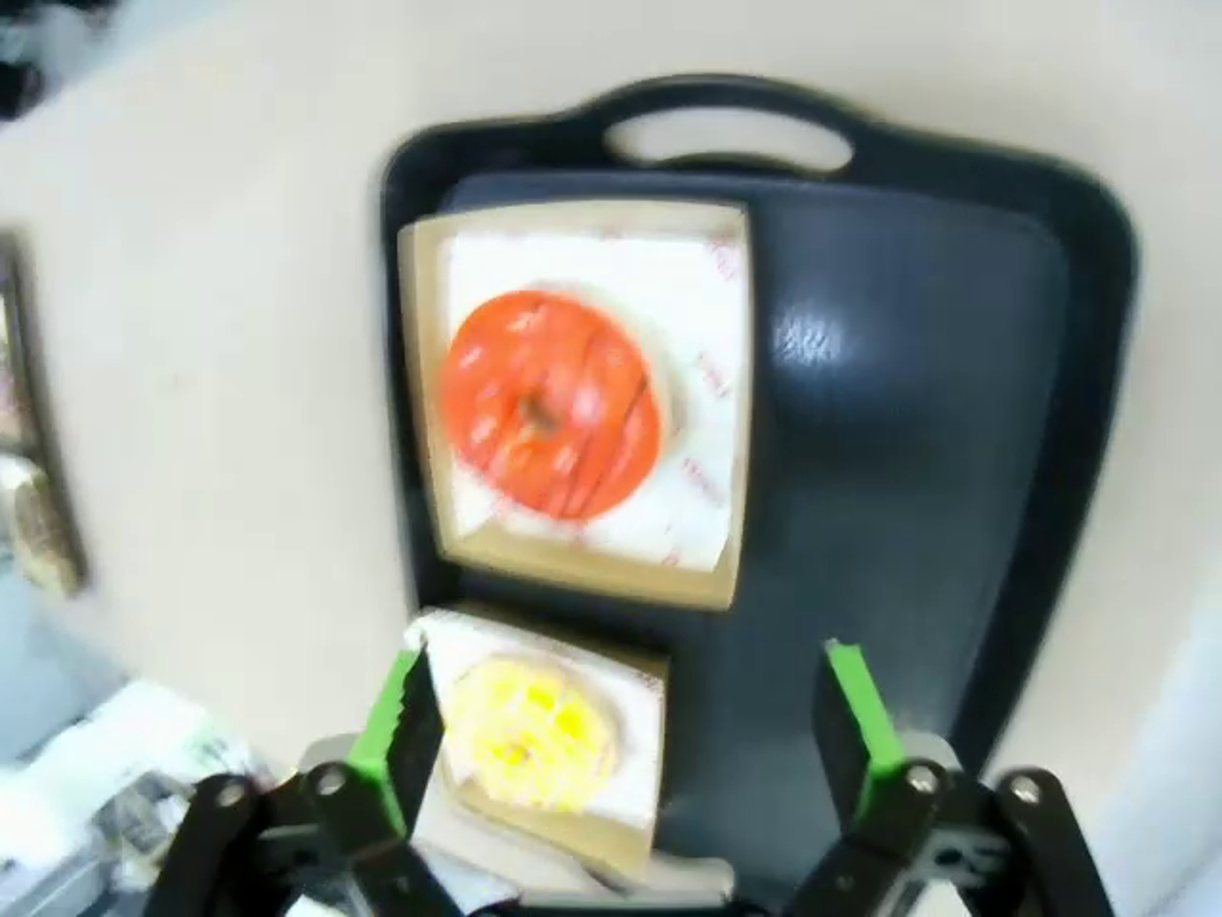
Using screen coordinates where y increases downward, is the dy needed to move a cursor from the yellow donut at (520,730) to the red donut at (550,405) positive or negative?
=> Negative
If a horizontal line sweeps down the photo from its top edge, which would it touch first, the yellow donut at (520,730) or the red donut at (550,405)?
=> The red donut
